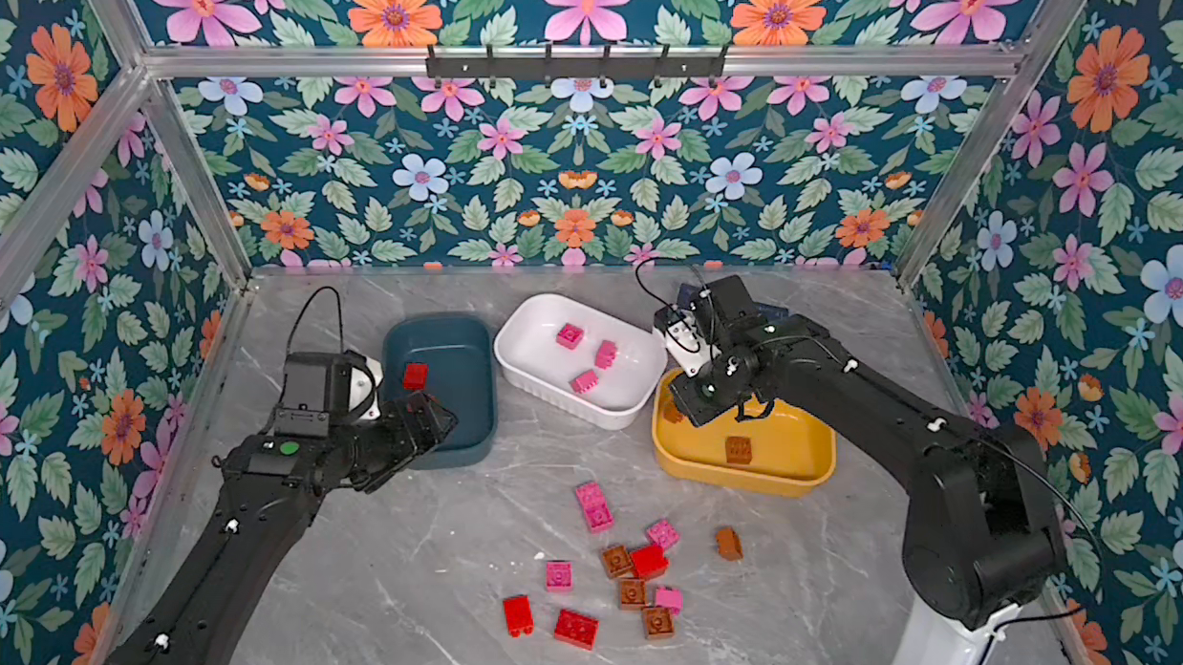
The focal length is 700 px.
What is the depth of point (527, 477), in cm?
98.4
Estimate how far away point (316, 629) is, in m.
0.852
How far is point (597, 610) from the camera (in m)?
0.865
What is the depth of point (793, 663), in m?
0.824
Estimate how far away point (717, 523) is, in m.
0.932
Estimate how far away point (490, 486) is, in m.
0.969
